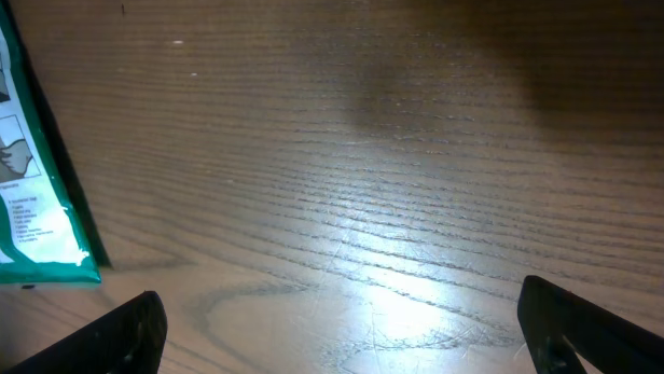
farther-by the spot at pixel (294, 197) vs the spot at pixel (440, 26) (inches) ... 1.7
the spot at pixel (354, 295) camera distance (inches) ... 7.3
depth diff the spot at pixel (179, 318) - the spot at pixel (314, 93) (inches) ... 2.9
